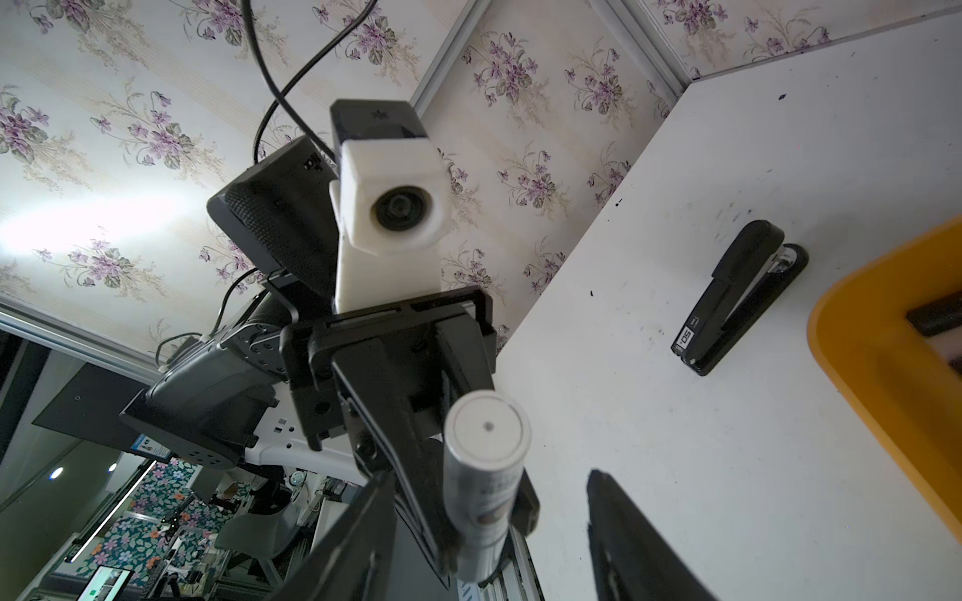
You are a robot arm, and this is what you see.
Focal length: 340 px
Question: How far do I shift left or right to line up with the black stapler at pixel column 759, row 266? In mm, please. Return JSON. Use signs: + is right.
Answer: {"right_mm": 263}

Question: Where along the depth axis is the black stapler at pixel column 759, row 266, counting from the camera? In mm, please. Return JSON.
Answer: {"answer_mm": 325}

